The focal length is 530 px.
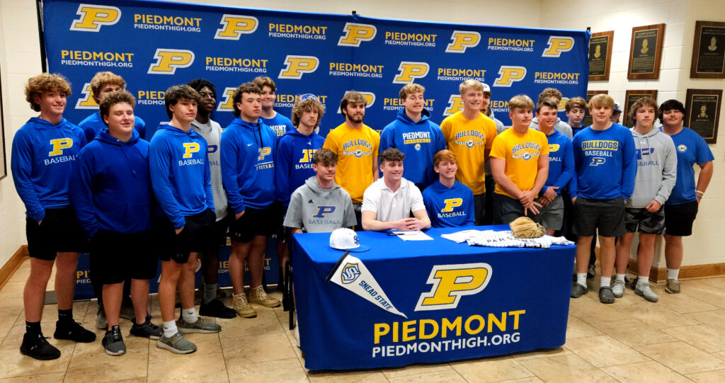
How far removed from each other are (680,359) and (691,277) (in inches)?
82.7

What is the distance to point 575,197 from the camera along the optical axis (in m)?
4.35

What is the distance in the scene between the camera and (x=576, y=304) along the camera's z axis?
168 inches

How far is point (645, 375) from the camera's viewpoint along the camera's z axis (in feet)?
10.1

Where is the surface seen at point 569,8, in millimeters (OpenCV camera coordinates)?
(2477, -2193, 6320)

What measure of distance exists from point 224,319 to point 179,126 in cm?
150

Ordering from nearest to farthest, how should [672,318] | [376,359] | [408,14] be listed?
1. [376,359]
2. [672,318]
3. [408,14]

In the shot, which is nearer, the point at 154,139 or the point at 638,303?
the point at 154,139

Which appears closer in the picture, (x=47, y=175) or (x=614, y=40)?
(x=47, y=175)

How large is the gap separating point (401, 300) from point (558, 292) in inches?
40.3

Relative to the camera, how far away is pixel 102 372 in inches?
119

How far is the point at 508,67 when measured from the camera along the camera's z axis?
16.3 feet

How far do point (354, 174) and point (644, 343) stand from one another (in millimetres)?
2285

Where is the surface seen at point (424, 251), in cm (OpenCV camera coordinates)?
(35, 34, 298)

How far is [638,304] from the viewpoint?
4.30 meters

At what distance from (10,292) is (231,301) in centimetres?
185

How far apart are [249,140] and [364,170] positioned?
86 centimetres

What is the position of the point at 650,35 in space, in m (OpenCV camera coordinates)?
(2.69, -1.46, 4.94)

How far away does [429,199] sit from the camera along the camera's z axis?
377cm

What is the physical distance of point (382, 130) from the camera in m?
4.31

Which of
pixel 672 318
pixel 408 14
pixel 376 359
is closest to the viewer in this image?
pixel 376 359

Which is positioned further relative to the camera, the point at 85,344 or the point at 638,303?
the point at 638,303

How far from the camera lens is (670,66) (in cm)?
475
